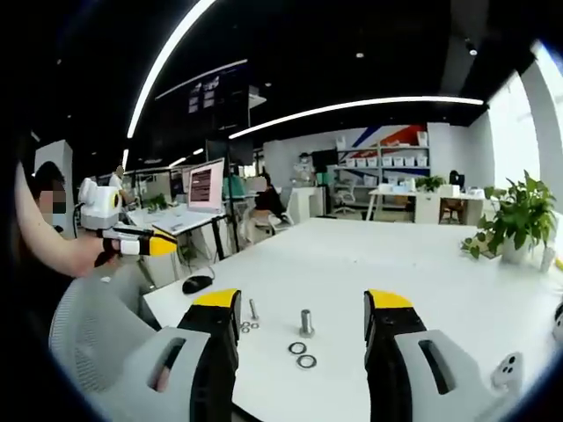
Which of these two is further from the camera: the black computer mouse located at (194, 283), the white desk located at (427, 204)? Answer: The white desk
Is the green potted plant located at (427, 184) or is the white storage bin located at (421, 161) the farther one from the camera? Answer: The white storage bin
